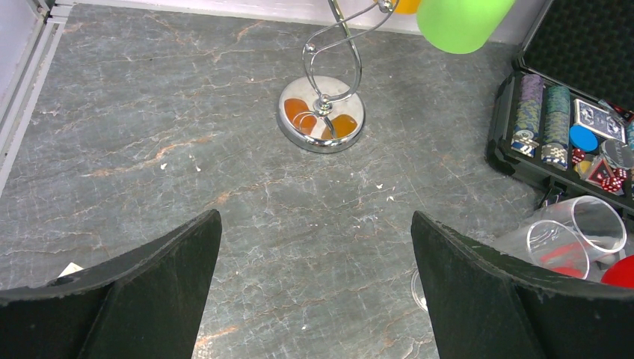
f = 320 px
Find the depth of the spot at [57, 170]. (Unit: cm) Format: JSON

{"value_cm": 42.4}

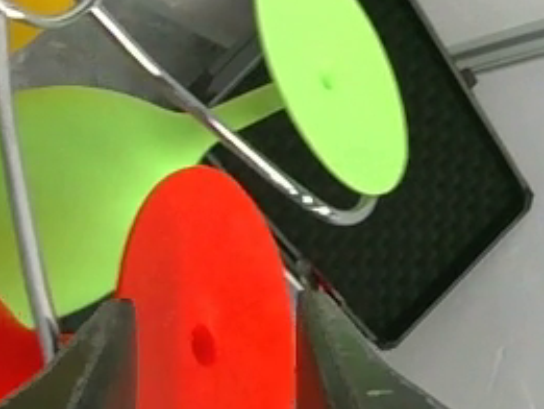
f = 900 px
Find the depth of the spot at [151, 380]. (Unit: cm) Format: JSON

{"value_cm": 16.8}

